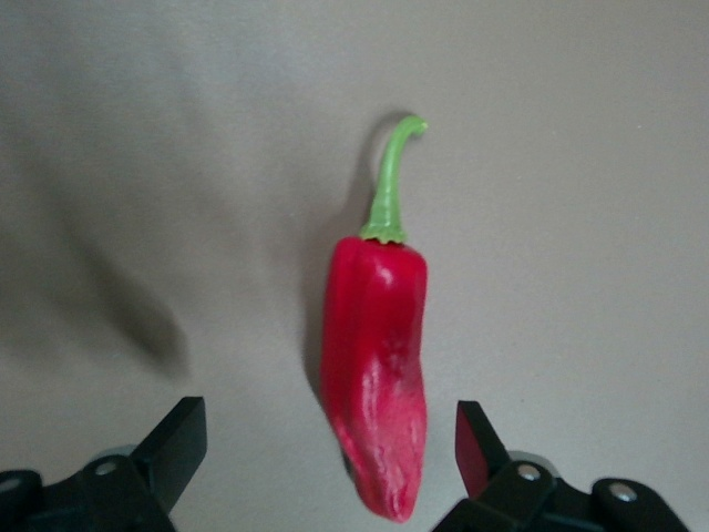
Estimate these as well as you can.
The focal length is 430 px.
To center the gripper on the chili pepper at 377,378, go left or right?
Answer: right
To center the gripper's aim on the chili pepper at 377,378, which vertical direction in the camera picture?
Answer: up
